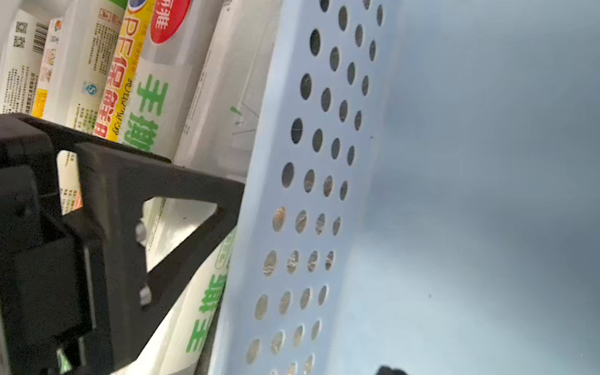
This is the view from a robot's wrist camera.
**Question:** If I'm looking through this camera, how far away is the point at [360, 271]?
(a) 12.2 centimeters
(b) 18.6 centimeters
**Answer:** (b)

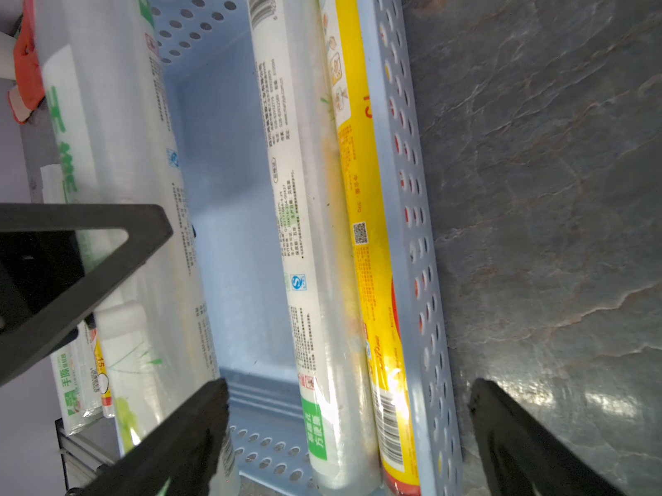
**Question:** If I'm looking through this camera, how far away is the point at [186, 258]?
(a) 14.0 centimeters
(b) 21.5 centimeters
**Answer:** (a)

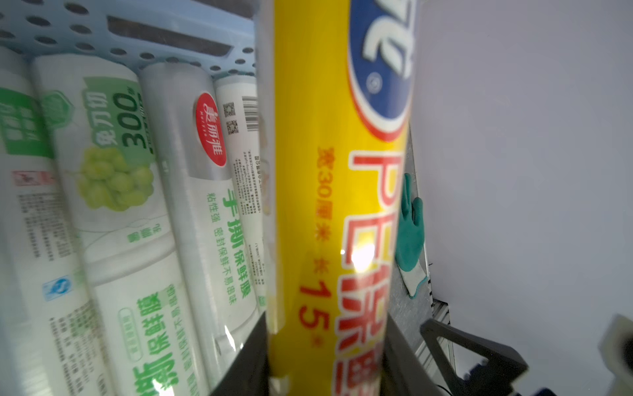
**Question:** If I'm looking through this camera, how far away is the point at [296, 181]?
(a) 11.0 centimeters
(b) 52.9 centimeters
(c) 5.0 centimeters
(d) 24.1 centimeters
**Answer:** (c)

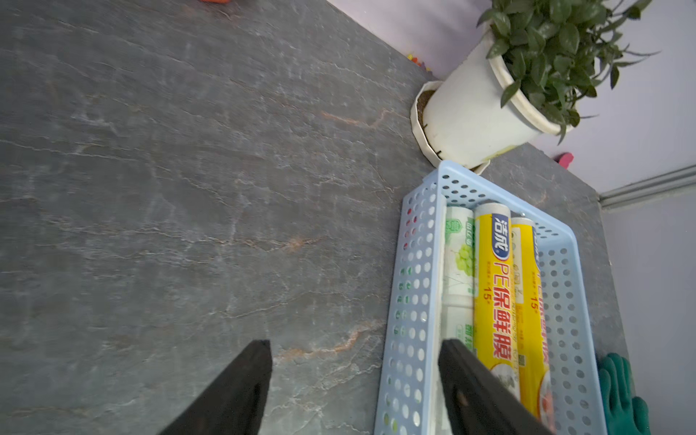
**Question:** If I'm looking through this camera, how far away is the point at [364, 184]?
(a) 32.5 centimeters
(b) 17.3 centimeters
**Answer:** (a)

